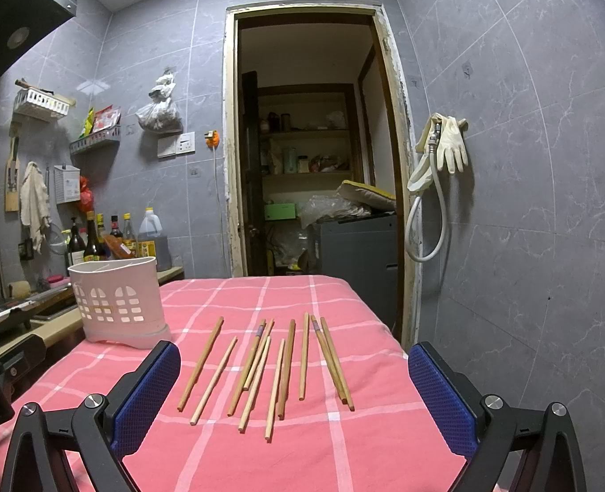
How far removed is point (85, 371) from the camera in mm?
242

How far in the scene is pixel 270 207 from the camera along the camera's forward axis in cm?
218.9

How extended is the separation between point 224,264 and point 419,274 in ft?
2.629

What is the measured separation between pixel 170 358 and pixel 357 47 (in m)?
2.263

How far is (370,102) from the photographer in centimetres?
188.3

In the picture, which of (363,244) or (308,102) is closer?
(363,244)

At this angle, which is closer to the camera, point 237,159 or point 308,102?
point 237,159

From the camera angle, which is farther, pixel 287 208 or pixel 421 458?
pixel 287 208

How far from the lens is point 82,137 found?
2.799 feet

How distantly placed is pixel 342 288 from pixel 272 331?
0.756 ft

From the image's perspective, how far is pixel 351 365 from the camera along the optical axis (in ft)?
0.930

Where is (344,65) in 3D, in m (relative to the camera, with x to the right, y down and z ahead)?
(0.377, -1.572, 1.973)

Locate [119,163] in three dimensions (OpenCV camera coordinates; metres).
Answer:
(-0.819, -0.386, 0.987)

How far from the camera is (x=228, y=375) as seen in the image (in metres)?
0.279

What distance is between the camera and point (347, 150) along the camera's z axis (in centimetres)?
230.2

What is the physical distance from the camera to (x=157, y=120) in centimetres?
89.3

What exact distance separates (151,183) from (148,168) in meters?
0.067

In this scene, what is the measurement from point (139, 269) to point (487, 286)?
0.907 m

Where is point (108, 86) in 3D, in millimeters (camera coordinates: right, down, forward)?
(-959, -835, 938)

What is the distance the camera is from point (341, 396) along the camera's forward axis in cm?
22.1

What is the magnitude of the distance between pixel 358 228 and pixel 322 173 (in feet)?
3.410

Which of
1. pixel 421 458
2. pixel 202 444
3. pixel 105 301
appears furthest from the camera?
pixel 105 301

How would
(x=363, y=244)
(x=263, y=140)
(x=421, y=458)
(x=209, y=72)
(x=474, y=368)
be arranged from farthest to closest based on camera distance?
(x=263, y=140)
(x=363, y=244)
(x=209, y=72)
(x=474, y=368)
(x=421, y=458)
